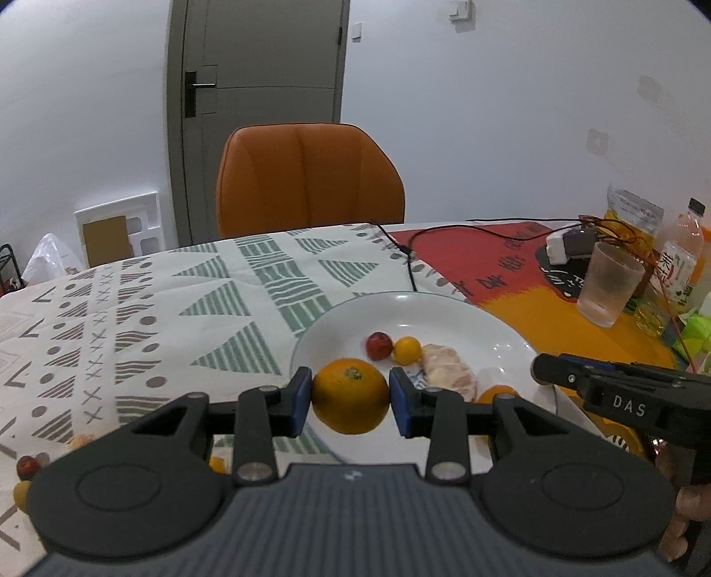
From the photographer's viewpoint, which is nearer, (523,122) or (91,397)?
(91,397)

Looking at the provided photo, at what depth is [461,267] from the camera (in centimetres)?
47.6

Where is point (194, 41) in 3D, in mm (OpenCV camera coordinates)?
(-720, -1162, 1032)

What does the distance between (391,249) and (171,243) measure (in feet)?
4.677

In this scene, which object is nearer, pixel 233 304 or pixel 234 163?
pixel 233 304

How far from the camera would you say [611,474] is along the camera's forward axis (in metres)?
0.046

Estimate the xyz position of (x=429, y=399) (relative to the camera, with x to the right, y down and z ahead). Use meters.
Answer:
(0.025, 0.033, 0.101)

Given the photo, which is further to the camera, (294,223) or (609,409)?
(294,223)

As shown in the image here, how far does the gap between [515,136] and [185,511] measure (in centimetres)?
98.6

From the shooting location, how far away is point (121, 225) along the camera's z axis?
1.273 meters

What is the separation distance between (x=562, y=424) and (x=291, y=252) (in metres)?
0.417

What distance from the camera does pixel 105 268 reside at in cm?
38.5

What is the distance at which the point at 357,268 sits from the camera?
16.80 inches

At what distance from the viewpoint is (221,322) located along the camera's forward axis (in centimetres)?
31.2

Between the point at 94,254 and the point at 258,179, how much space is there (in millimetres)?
1206

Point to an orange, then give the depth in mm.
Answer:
(350, 395), 126 mm

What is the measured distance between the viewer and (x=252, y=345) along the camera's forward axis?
292 mm

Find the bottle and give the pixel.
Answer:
(678,262)

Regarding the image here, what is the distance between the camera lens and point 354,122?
1478 millimetres
